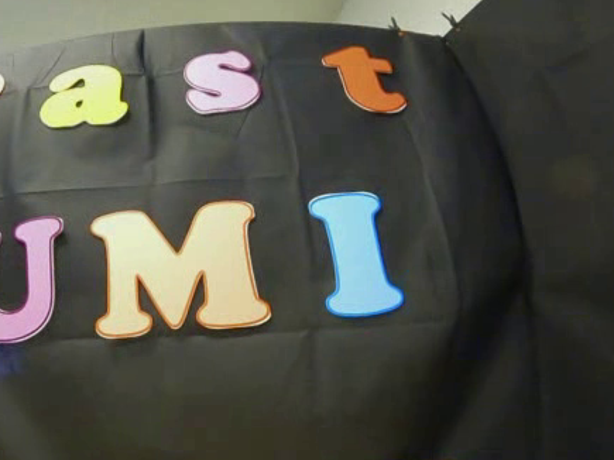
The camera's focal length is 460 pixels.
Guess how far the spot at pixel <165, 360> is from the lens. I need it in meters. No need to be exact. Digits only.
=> 0.85
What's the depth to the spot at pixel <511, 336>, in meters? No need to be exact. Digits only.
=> 0.98
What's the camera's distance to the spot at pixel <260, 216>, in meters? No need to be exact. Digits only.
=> 1.00
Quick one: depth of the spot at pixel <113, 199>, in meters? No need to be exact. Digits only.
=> 0.98
